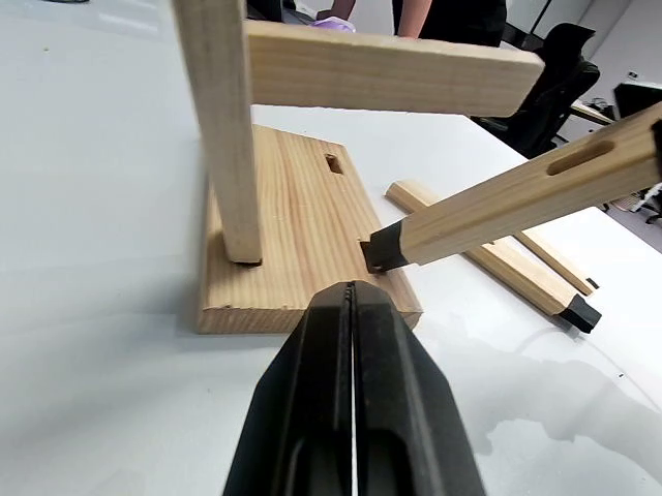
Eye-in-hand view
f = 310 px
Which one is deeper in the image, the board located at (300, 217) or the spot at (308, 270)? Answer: The board located at (300, 217)
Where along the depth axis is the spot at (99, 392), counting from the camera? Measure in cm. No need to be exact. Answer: 13 centimetres
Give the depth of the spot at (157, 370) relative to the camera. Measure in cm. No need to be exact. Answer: 14 centimetres
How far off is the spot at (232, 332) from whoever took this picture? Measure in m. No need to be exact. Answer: 0.17 metres
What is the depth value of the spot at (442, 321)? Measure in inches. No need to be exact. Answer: 9 inches
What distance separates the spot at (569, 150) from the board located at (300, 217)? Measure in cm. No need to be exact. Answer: 15 centimetres
